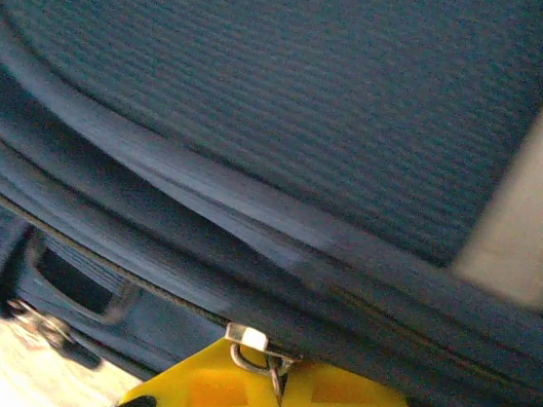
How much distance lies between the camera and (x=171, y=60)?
0.075 meters

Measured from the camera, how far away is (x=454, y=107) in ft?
0.222

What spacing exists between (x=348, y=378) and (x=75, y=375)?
0.485 feet

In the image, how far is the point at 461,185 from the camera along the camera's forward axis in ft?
0.214

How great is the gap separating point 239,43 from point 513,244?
0.059 meters

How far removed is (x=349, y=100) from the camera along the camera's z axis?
0.227ft

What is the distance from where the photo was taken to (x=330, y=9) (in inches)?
2.91

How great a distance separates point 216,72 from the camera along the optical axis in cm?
7.3

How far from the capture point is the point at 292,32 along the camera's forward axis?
2.90 inches

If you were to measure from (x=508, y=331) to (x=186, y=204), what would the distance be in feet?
0.183

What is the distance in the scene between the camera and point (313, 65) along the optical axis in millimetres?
71

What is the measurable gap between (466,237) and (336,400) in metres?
0.036

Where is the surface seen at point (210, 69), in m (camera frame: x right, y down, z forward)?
(-0.011, -0.025, 0.073)

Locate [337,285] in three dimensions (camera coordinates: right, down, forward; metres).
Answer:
(0.011, 0.013, 0.065)

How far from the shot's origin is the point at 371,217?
0.214 ft

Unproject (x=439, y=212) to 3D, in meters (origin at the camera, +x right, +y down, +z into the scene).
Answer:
(0.027, 0.001, 0.065)

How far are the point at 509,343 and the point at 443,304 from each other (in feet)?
0.037
